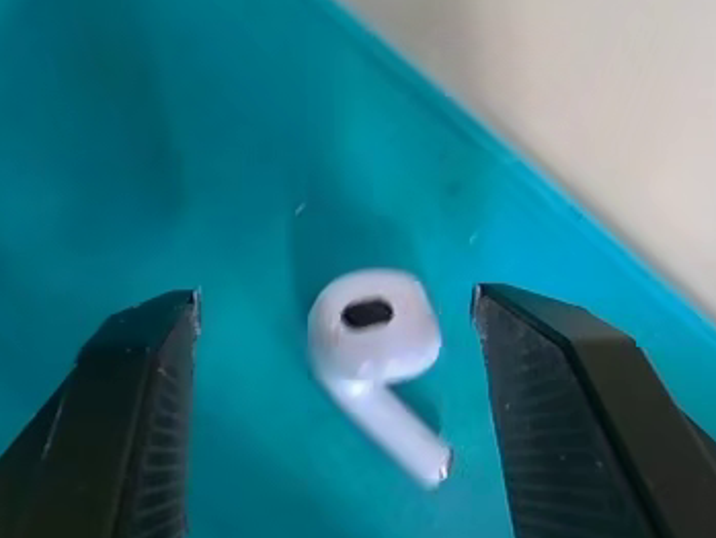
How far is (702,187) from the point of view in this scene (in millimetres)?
153

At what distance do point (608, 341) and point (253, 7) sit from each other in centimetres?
9.2

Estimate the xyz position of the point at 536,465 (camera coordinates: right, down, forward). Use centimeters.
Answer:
(1.8, 1.9, 8.2)

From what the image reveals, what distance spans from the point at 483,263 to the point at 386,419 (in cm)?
3.3

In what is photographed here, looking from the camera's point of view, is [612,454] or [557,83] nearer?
[612,454]

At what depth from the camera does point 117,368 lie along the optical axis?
7.4 cm

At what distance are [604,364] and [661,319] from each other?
0.085 meters

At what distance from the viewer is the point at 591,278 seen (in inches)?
5.91

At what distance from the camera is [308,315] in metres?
0.144

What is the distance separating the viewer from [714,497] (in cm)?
6.5

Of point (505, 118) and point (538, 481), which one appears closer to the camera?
point (538, 481)

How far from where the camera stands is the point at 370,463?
0.483 ft

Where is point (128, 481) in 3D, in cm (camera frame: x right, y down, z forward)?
(-1.8, 1.7, 6.4)

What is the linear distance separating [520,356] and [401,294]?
5.0cm

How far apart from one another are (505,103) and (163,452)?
0.321ft

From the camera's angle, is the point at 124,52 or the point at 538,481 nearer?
the point at 538,481

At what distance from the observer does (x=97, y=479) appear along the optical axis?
64mm

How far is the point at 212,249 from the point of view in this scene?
14.3 centimetres

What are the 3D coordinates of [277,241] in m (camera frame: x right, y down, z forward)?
(-0.014, -0.005, 0.143)

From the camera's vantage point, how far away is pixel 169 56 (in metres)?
0.140

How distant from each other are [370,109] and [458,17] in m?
0.023
